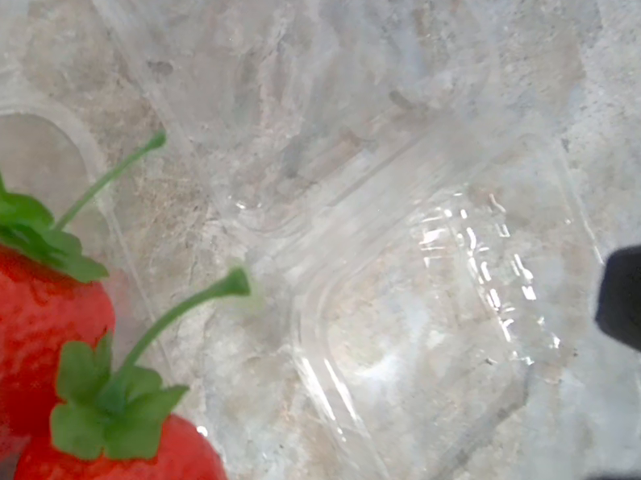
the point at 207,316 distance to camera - 14.4 cm.
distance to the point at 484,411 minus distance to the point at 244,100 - 5.4 cm.
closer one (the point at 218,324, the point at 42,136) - The point at 42,136.
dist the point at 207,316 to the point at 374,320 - 5.7 cm.
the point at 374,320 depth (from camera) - 18.0 cm.
